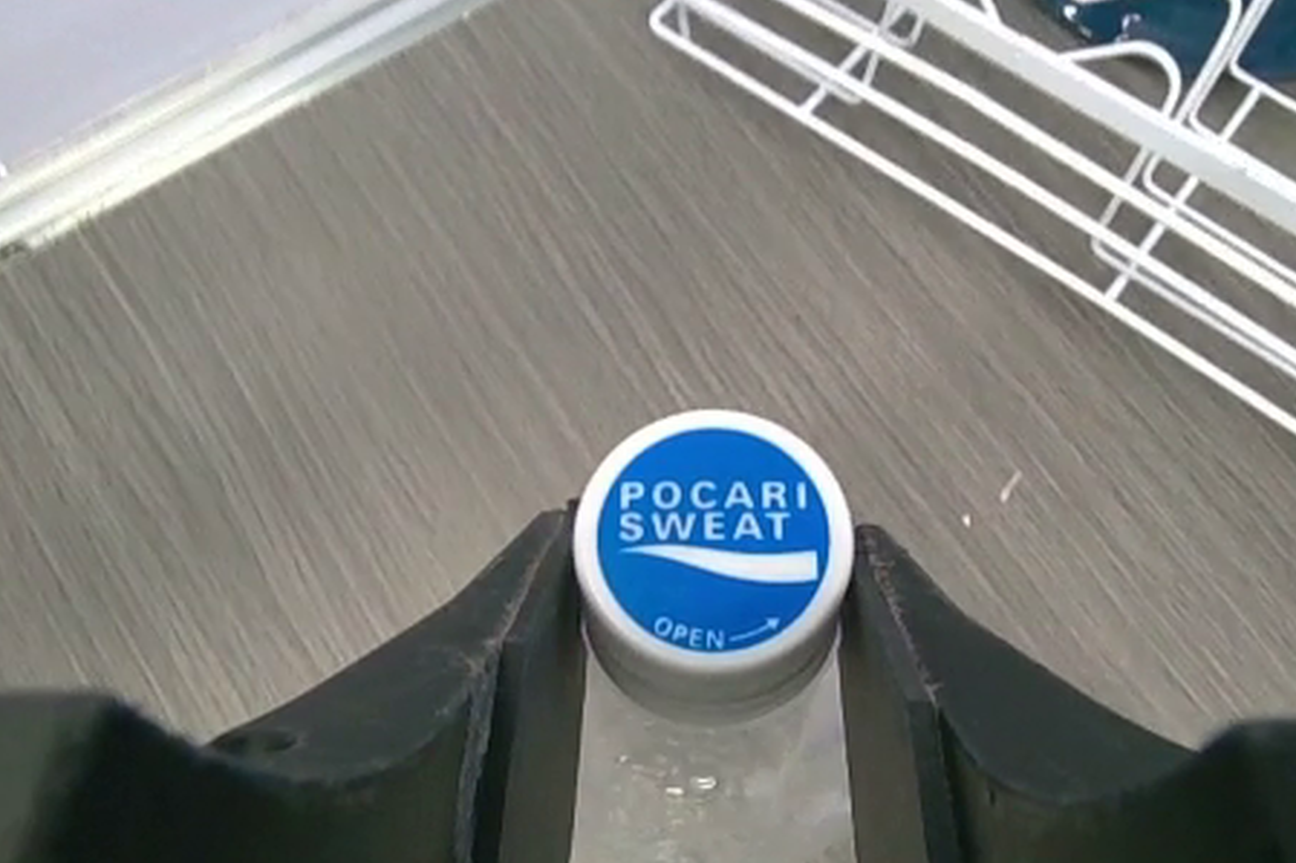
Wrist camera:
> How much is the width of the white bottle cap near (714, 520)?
Approx. 0.028 meters.
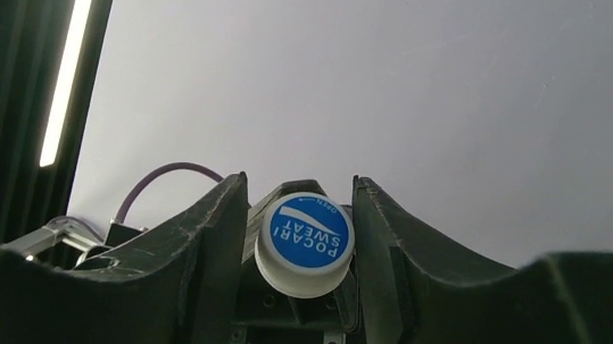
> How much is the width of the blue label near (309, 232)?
Approx. 0.023 meters.
